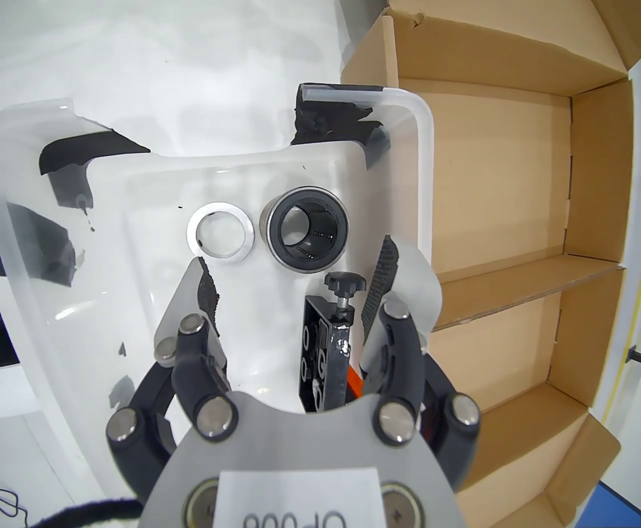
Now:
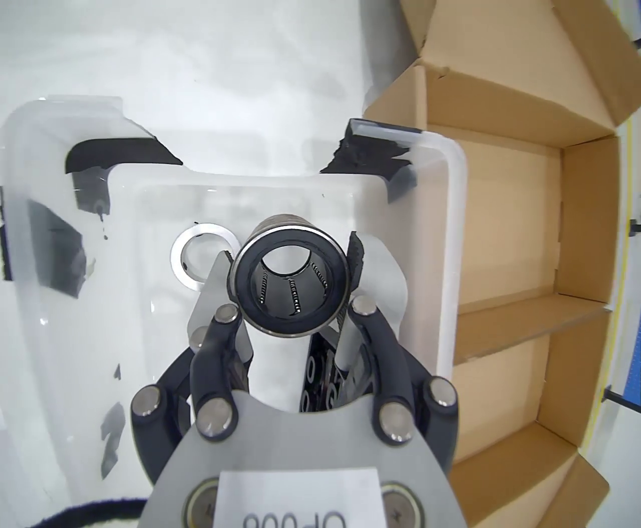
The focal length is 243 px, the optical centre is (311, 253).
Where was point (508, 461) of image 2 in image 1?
[515, 420]
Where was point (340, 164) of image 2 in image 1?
[304, 133]
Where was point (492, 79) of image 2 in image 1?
[475, 22]
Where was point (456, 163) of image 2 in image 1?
[426, 121]
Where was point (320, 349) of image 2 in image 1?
[314, 319]
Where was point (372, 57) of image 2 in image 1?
[346, 11]
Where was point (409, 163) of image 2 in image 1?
[380, 124]
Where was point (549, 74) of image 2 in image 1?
[546, 12]
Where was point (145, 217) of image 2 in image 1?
[132, 206]
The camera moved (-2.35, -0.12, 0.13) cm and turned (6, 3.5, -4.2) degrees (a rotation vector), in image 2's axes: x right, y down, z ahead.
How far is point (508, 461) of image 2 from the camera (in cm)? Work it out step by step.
In image 1: (515, 420)
Lens distortion: too large to triangulate
Depth by eye ≈ 29.2 cm
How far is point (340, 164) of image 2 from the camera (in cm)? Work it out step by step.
In image 1: (304, 133)
Lens distortion: small
Without the rotation = (304, 133) rotated by (-6, -3.5, 4.2) degrees = (297, 162)
Shift in x = 297 − 340 = -43 px
Pixels from centre = 297 − 311 = -14 px
Depth = (focal length × move right − pixels from centre × move ahead) ÷ shift = (243 × (-2.35) − (-14) × 0.13) ÷ (-43) = (-571.05 − (-1.82)) ÷ (-43) = -569.23 ÷ (-43) = 13.2 cm
